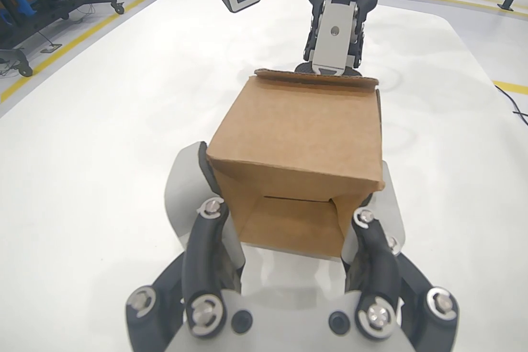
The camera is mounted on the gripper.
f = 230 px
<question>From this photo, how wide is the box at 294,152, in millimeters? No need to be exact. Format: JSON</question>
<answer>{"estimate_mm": 76}</answer>
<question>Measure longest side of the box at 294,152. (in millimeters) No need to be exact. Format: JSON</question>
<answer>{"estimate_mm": 109}</answer>
